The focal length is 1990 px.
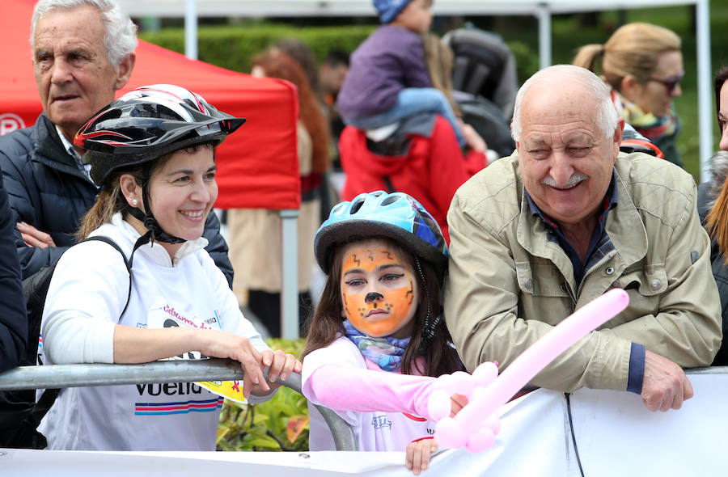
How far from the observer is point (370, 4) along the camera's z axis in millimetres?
19906

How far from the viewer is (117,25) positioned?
7.58 metres

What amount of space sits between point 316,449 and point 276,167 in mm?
4479

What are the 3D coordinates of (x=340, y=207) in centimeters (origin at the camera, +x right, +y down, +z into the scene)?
(-8, -10, 627)

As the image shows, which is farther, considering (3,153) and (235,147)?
(235,147)

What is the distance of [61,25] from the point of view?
24.2ft

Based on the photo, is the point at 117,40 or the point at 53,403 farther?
the point at 117,40

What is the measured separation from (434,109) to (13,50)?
411 cm

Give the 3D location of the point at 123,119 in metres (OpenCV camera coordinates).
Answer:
(-0.72, -0.36, 5.97)

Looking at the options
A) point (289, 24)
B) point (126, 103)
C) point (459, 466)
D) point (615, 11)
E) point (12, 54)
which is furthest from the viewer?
point (615, 11)

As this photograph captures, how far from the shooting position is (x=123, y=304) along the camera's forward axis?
18.9ft

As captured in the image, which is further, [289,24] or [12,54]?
[289,24]

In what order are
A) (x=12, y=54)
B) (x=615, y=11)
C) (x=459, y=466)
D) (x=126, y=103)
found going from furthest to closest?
(x=615, y=11) > (x=12, y=54) > (x=126, y=103) > (x=459, y=466)

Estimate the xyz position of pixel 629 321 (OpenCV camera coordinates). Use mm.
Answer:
(750, 234, 5609)

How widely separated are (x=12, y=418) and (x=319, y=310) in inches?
40.2

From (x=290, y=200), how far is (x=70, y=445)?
4.77 m

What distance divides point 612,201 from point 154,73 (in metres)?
4.64

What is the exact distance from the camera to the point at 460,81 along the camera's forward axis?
60.4 feet

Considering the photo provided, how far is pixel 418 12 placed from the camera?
44.3 feet

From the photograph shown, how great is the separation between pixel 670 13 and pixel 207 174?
49901 millimetres

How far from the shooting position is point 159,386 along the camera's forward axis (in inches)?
237

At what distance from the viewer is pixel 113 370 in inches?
200

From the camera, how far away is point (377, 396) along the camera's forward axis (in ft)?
16.5
